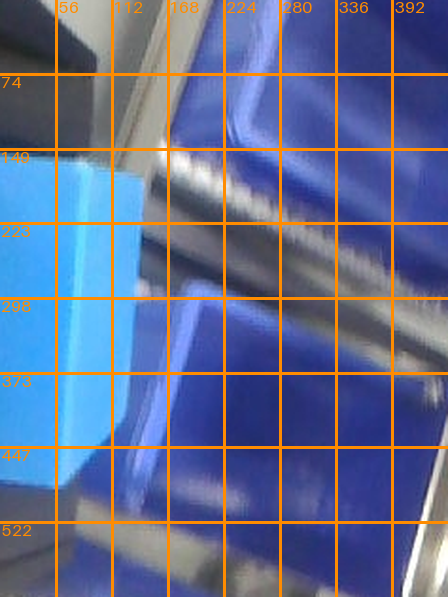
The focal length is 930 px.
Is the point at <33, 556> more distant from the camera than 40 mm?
yep
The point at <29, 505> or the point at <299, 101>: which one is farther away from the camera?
the point at <299, 101>
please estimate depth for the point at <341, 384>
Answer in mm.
about 1233 mm
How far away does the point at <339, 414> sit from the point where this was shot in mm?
about 1282 mm
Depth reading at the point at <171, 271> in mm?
about 1122 mm
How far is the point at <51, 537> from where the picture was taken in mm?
about 112 mm
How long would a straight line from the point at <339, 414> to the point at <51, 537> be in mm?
about 1191 mm
